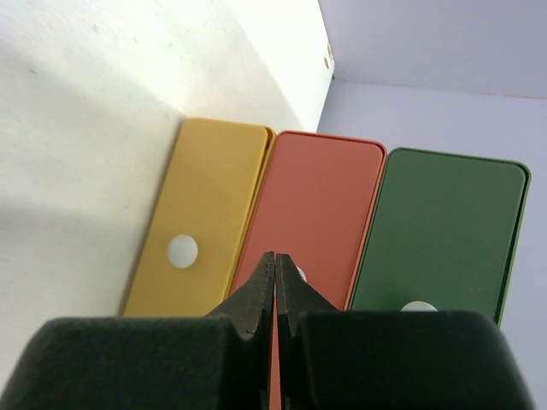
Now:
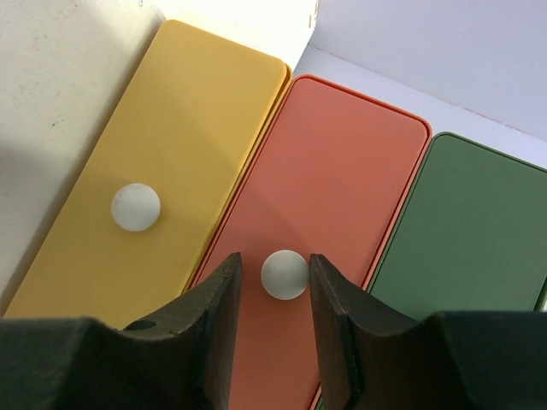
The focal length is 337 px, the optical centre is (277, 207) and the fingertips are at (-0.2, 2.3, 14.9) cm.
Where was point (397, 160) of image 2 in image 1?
[361, 179]
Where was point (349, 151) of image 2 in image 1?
[323, 181]
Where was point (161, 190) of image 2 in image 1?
[197, 237]
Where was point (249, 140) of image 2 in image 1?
[250, 191]
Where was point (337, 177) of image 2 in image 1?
[317, 203]
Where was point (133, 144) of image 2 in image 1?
[176, 209]
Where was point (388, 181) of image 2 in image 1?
[357, 198]
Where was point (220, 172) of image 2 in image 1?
[233, 218]
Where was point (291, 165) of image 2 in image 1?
[283, 201]
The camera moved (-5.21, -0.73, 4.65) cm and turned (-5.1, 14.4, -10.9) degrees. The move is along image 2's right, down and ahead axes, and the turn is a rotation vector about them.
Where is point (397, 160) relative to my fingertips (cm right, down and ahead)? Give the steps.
Match in image 1: (361, 179)
Lens distortion: small
With the camera's turn undone = (361, 179) rotated by (5.1, -14.4, 10.9) degrees = (282, 158)
Disparity in x = 282 - 397 = -115 px
Pixels from centre = 282 - 277 = 5 px
Depth = (focal length * move right - pixels from centre * move ahead) / disparity = (337 * (-5.21) - 5 * 4.65) / (-115) = (-1755.77 - 23.25) / (-115) = -1779.02 / (-115) = 15.5 cm
Right of the camera = (x - centre x) * depth / focal length = (397 - 277) * 15.5 / 337 = 5.5 cm
Down from the camera = (y - centre y) * depth / focal length = (160 - 207) * 15.5 / 337 = -2.2 cm
Offset = (right, down, depth) - fingertips = (5.5, -2.2, 15.5) - (-0.2, 2.3, 14.9) = (5.7, -4.5, 0.6) cm
If I closed now, would that point be between the fingertips? no
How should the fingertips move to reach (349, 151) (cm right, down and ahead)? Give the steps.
Match in image 1: (323, 181)
Lens distortion: small
With the camera's turn undone = (323, 181) rotated by (5.1, -14.4, 10.9) degrees = (245, 152)
Disparity in x = 245 - 349 = -104 px
Pixels from centre = 245 - 277 = -32 px
Depth = (focal length * move right - pixels from centre * move ahead) / disparity = (337 * (-5.21) - (-32) * 4.65) / (-104) = (-1755.77 - (-148.8)) / (-104) = -1606.97 / (-104) = 15.5 cm
Right of the camera = (x - centre x) * depth / focal length = (349 - 277) * 15.5 / 337 = 3.3 cm
Down from the camera = (y - centre y) * depth / focal length = (151 - 207) * 15.5 / 337 = -2.6 cm
Offset = (right, down, depth) - fingertips = (3.3, -2.6, 15.5) - (-0.2, 2.3, 14.9) = (3.5, -4.9, 0.6) cm
If I closed now, would that point be between the fingertips? no
